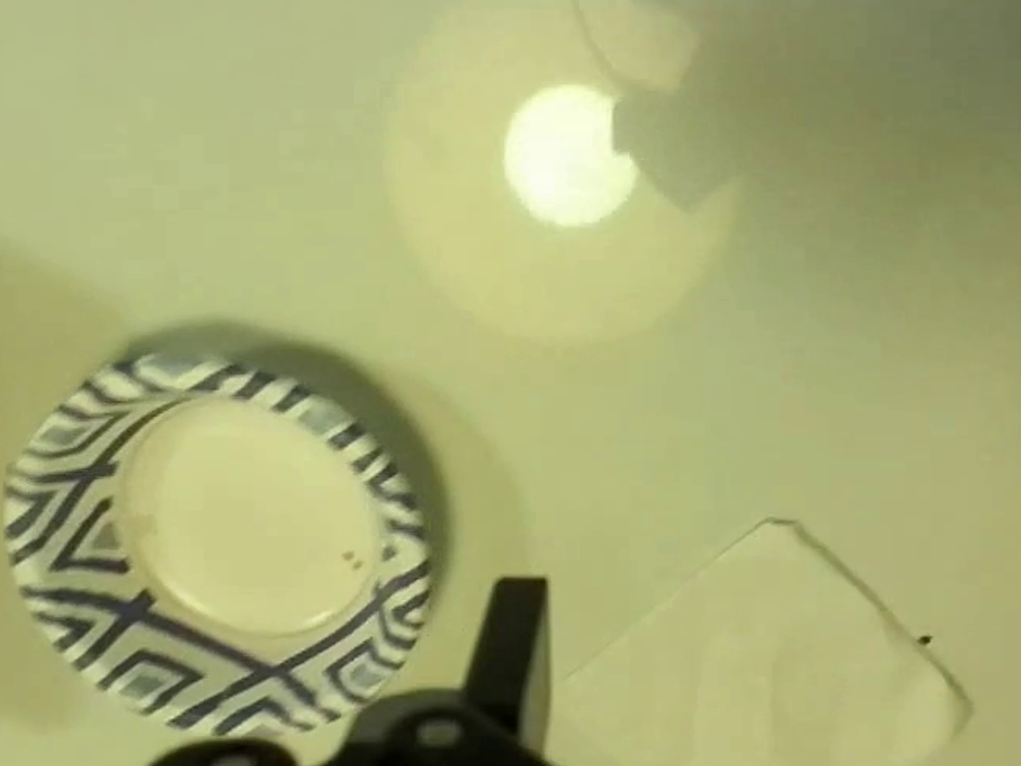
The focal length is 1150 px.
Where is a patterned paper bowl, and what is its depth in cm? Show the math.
Position in the image: (215, 531)
Edge pixels: (61, 405), (378, 690)
Apparent size = sqrt((378 - 61)^2 + (690 - 405)^2) = 426 px
Physical size ≈ 14.8 cm
Distance from the camera = focal length * physical size / apparent size = 1150 * 14.8 / 426 = 40.0 cm
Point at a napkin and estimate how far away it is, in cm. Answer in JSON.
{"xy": [764, 699], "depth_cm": 46.2}
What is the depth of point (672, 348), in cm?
40.5
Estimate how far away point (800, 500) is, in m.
0.426
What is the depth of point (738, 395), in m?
0.411
